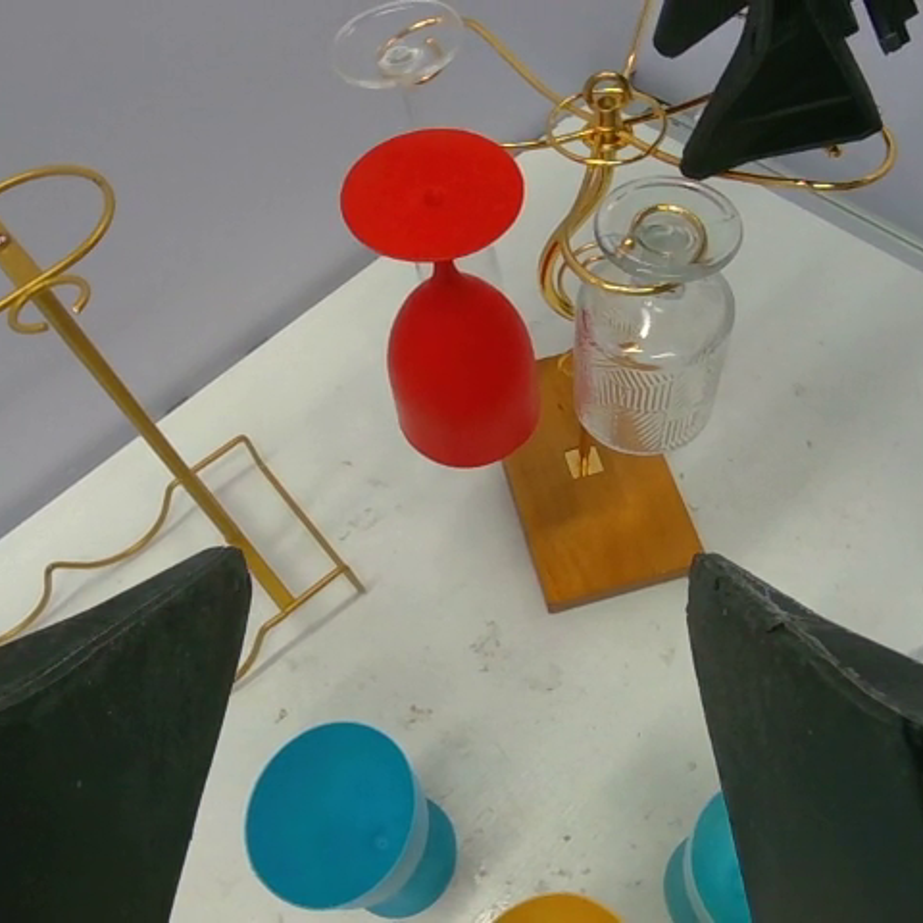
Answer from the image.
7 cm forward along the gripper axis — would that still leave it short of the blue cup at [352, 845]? no
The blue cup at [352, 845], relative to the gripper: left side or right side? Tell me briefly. My answer: left.
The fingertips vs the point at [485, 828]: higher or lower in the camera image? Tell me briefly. In the camera image, the fingertips appear higher than the point at [485, 828].
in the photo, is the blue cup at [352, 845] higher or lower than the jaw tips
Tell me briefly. In the photo, the blue cup at [352, 845] appears lower than the jaw tips.
